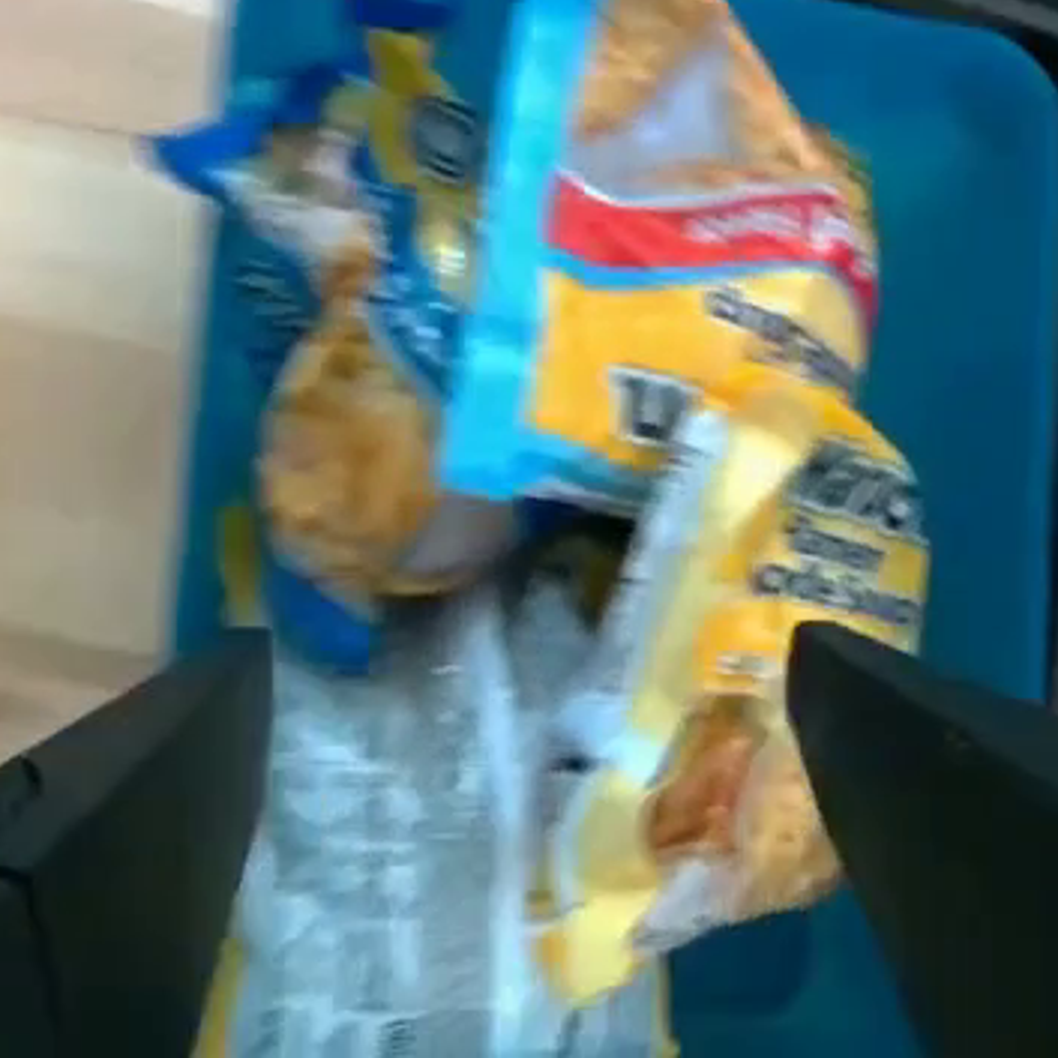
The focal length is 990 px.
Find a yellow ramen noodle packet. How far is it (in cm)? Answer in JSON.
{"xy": [780, 529], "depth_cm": 17.3}
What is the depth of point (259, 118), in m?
0.18
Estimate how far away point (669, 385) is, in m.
0.18
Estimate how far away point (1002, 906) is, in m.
0.08
